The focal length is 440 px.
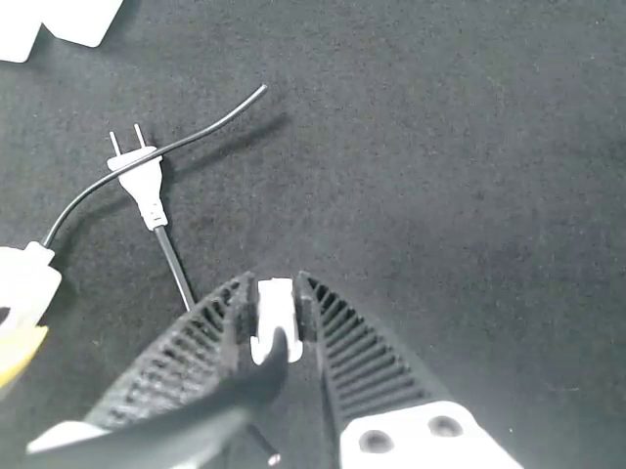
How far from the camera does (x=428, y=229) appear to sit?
0.201 m

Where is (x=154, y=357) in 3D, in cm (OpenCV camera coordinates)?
(-3.4, 2.8, 9.8)

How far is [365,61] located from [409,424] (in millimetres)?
187

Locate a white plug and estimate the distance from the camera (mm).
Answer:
(275, 315), 127 mm

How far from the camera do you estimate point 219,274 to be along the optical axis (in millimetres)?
205

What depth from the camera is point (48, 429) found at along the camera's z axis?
19.6 centimetres

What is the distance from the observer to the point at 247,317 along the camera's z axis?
0.121m

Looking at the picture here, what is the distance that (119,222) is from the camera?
0.216 meters

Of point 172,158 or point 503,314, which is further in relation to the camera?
point 172,158

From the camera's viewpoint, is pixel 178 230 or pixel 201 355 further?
pixel 178 230

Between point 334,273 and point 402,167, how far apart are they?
0.195 feet

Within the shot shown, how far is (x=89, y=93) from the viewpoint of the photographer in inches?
9.21

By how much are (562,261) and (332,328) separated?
13.4 cm

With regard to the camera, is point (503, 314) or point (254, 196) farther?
point (254, 196)

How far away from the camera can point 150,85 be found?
0.760 ft

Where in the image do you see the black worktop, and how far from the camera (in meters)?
(469, 147), 0.209 meters

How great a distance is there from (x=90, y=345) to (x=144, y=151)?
0.093 metres

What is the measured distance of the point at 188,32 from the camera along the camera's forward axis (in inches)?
9.34

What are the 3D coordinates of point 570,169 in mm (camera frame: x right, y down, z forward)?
(119, -27, 202)
